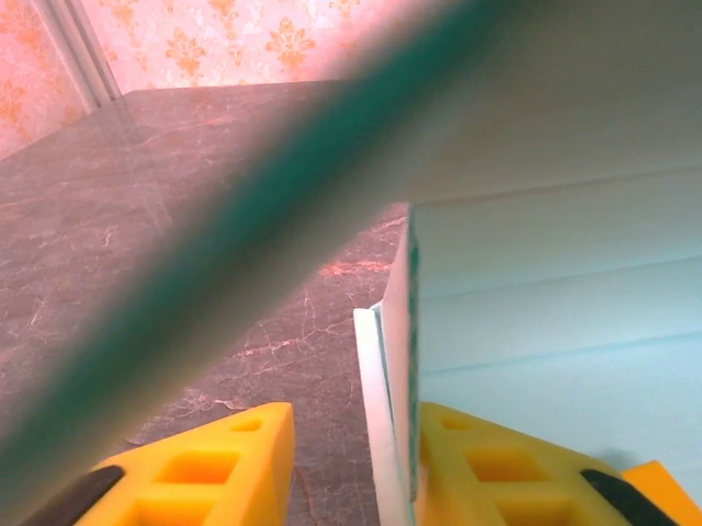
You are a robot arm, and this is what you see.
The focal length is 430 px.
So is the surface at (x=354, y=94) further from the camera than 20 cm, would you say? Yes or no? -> Yes
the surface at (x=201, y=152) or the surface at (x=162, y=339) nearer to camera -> The surface at (x=162, y=339)
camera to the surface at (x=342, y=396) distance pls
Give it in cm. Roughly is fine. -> Approx. 16 cm
